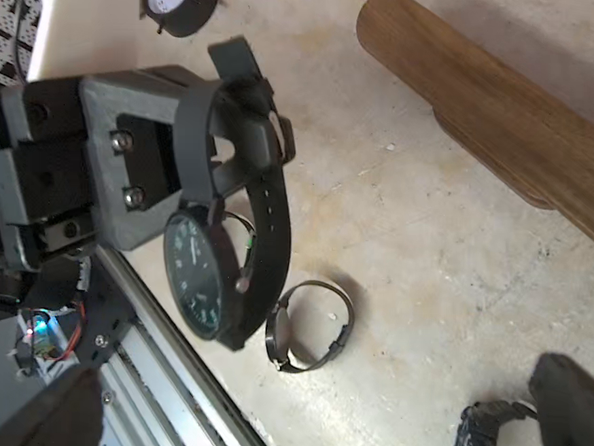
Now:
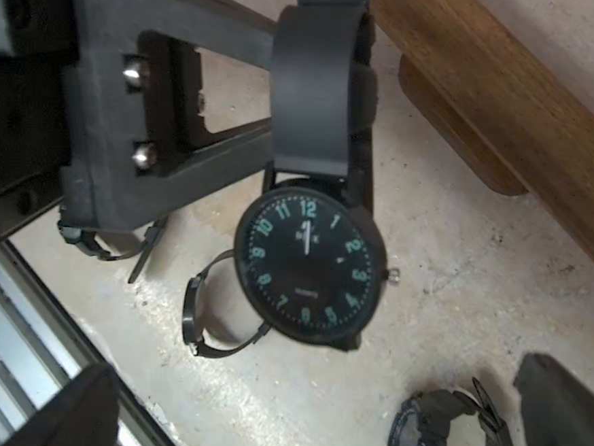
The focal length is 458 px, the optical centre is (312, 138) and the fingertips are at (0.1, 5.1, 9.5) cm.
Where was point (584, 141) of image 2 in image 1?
[578, 144]
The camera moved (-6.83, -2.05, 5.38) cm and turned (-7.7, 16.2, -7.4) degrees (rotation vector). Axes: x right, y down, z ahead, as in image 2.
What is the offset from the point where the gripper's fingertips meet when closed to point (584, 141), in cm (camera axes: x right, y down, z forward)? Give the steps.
Same point in image 1: (578, 144)
Lens distortion: small
Without the rotation = (578, 144) rotated by (7.7, -16.2, 7.4) degrees = (428, 108)
Parallax in x = 428 − 584 = -156 px
Pixels from centre = 428 − 312 = 116 px
Depth = (focal length × move right − pixels from centre × move ahead) ÷ parallax = (458 × (-6.83) − 116 × 5.38) ÷ (-156) = (-3128.14 − 624.08) ÷ (-156) = -3752.22 ÷ (-156) = 24.1 cm
Right of the camera = (x − centre x) × depth ÷ focal length = (584 − 312) × 24.1 ÷ 458 = 14.3 cm
Down from the camera = (y − centre y) × depth ÷ focal length = (141 − 138) × 24.1 ÷ 458 = 0.2 cm
Offset = (right, down, depth) − fingertips = (14.3, 0.2, 24.1) − (0.1, 5.1, 9.5) = (14.2, -4.9, 14.6) cm
Between the fingers? no
